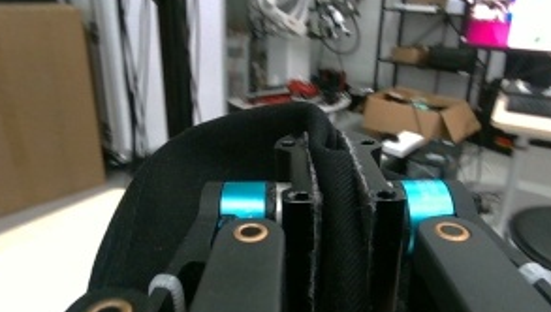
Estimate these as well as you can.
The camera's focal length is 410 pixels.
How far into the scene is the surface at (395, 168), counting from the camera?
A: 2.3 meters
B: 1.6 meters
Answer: B
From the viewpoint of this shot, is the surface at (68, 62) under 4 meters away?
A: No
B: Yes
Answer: B
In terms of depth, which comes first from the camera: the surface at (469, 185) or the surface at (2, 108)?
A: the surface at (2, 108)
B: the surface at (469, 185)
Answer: A
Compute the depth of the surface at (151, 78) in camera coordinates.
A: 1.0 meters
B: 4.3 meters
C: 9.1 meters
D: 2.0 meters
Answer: D
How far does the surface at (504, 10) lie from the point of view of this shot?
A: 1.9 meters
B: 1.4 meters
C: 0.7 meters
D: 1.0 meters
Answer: B
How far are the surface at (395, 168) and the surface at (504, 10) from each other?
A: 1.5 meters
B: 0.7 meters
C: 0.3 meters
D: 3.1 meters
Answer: B
